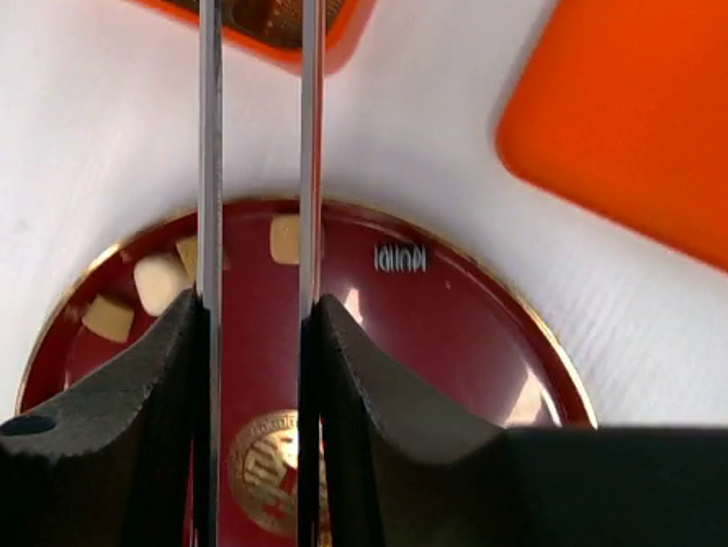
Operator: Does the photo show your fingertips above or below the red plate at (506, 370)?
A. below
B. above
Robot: B.
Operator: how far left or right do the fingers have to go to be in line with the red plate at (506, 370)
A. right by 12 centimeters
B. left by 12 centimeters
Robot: A.
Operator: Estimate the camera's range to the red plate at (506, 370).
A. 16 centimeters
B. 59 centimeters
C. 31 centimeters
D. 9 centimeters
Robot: C.
